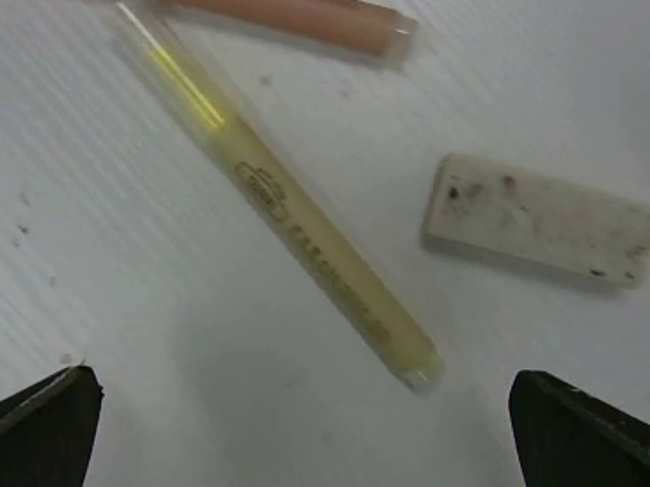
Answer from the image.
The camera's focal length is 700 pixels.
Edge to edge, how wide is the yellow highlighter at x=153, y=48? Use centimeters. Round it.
1 cm.
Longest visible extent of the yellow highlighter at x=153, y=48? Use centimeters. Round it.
12 cm.
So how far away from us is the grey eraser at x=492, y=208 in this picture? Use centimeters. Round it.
17 cm.
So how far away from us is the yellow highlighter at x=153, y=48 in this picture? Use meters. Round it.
0.17 m.
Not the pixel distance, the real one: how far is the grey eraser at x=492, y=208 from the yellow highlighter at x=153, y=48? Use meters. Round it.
0.09 m.
